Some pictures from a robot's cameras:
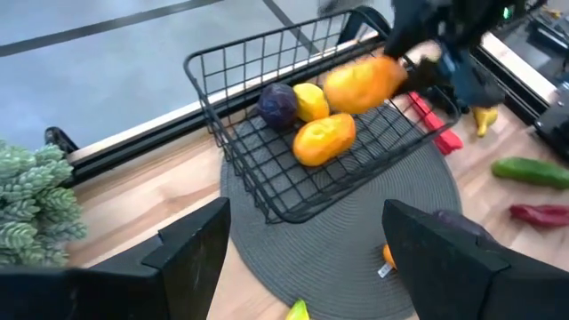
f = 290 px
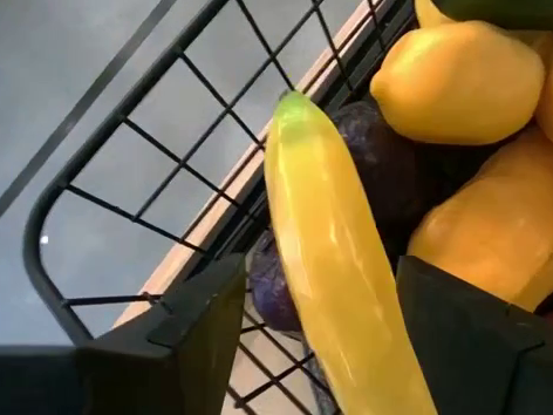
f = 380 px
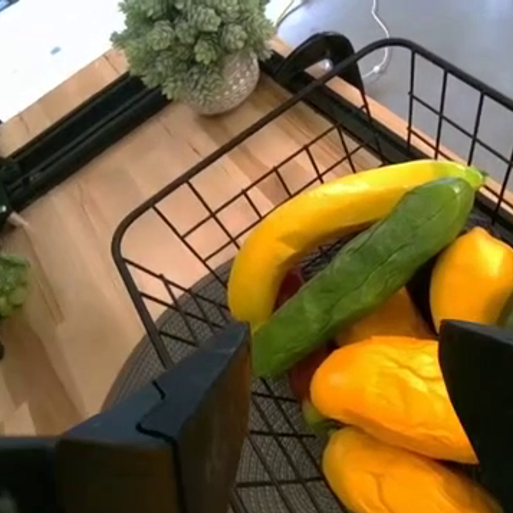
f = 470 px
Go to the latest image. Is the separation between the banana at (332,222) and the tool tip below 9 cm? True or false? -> false
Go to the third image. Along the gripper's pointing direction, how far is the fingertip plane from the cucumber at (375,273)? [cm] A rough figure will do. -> It's 13 cm.
